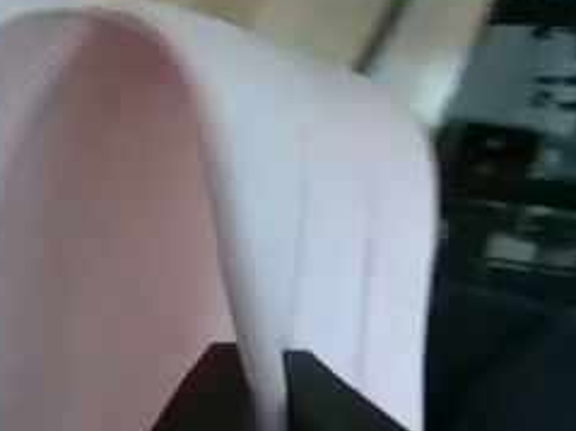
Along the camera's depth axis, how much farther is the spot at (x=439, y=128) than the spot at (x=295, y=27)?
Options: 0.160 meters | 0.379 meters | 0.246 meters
0.160 meters
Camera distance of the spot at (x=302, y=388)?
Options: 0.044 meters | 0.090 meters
0.090 meters
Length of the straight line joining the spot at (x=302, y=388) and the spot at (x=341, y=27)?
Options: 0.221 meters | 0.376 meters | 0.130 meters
0.221 meters
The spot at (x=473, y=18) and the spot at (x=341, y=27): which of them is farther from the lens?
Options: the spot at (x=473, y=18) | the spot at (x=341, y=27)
the spot at (x=473, y=18)
